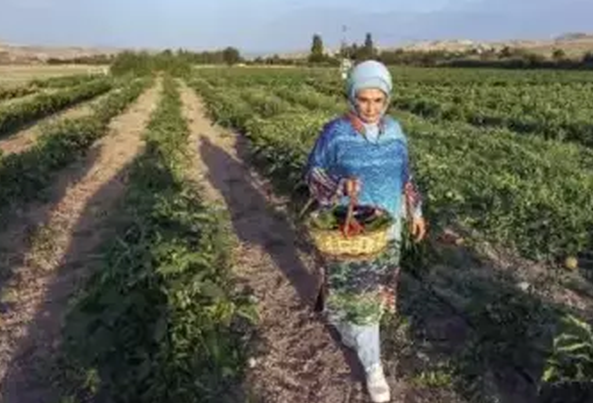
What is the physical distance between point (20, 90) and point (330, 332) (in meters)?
34.0

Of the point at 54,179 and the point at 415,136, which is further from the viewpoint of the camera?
the point at 415,136

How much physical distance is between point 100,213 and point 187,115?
15917 millimetres

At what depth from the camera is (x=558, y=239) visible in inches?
272

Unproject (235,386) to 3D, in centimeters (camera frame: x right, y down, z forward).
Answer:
(-35, 109, 437)

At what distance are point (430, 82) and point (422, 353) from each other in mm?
38966

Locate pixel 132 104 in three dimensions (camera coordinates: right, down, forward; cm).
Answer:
(-692, -415, 3098)

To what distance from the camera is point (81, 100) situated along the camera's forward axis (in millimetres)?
33509

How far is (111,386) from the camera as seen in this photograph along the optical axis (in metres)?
4.16

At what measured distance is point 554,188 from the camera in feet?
29.0

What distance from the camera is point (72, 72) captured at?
6994cm

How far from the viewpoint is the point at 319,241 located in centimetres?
418

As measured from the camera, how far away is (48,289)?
6.36m

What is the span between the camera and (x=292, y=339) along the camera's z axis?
16.6 feet

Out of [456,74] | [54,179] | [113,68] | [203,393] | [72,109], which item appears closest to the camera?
[203,393]

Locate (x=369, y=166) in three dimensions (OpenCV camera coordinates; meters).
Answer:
(0.43, -0.21, 4.20)

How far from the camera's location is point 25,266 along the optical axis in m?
7.02

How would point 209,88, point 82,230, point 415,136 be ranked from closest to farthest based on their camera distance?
point 82,230 < point 415,136 < point 209,88

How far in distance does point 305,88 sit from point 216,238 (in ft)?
106

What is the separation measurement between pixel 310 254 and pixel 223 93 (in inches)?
1019

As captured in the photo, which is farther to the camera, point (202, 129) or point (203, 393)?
point (202, 129)

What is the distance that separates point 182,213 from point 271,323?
4.01 feet

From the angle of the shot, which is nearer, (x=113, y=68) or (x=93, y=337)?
(x=93, y=337)
